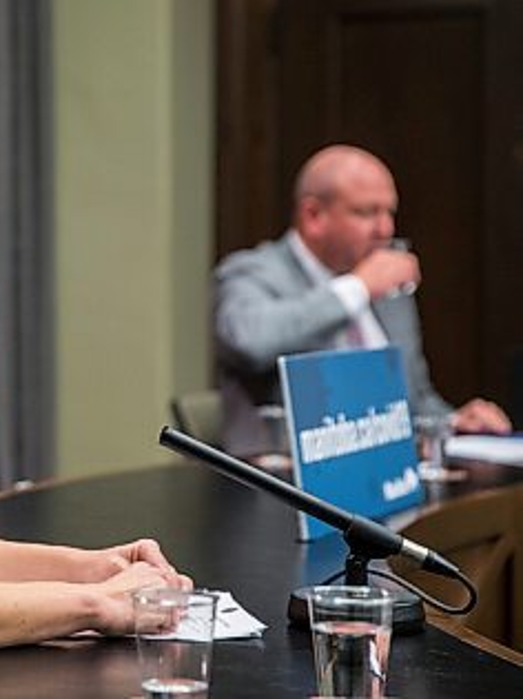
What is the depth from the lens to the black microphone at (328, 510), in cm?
351.9
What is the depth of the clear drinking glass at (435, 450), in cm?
670.4
